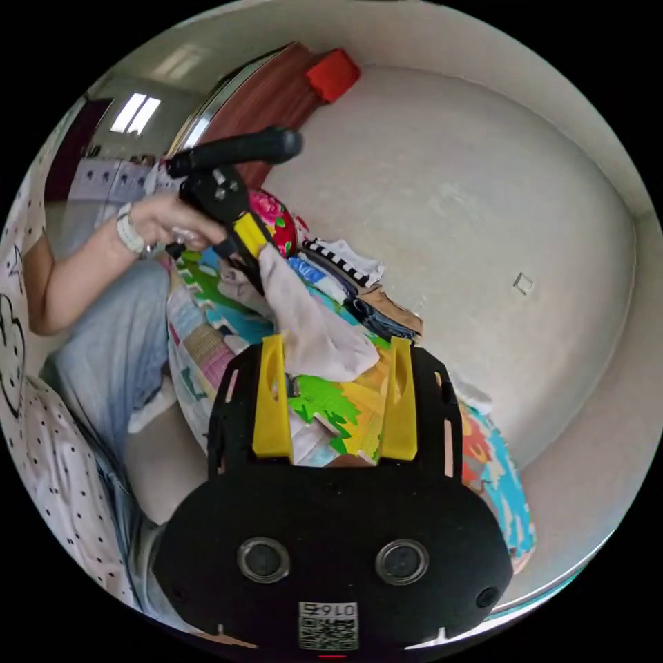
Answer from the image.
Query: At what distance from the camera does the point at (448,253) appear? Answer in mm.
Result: 1070 mm
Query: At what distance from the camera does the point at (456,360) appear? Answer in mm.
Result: 1158 mm
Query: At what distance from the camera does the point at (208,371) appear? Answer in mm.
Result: 306 mm
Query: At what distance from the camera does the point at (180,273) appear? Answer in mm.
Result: 414 mm
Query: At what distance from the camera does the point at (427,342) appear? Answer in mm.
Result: 1216 mm
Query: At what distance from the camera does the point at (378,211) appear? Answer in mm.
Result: 1194 mm
